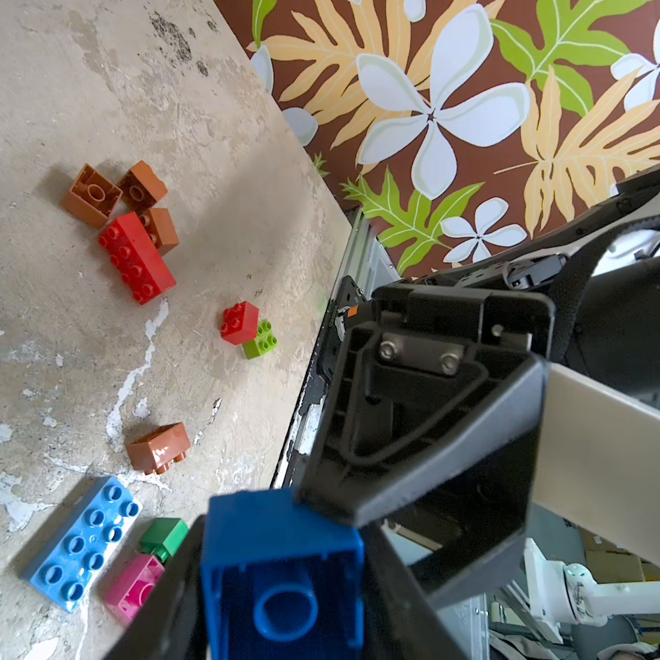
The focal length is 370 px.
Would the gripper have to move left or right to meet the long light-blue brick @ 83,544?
left
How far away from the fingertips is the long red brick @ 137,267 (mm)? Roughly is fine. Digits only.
248
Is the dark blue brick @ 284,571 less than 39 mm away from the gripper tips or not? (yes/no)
yes
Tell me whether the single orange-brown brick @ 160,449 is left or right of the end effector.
left
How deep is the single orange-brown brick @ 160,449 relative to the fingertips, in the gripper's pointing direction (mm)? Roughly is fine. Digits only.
134
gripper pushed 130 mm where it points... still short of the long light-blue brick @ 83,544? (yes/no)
no
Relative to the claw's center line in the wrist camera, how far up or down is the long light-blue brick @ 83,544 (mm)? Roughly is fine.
119 down
